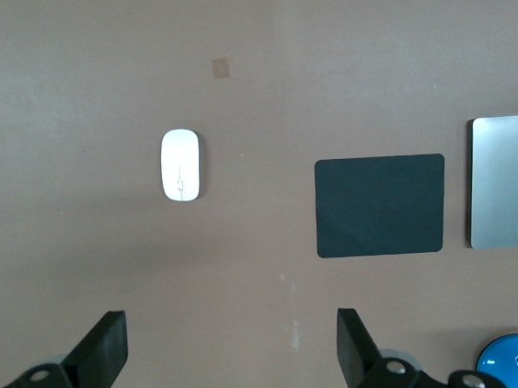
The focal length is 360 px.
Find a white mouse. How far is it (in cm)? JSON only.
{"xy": [180, 149], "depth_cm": 54.7}
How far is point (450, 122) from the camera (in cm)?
55.1
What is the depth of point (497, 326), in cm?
60.6
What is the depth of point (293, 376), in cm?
62.3
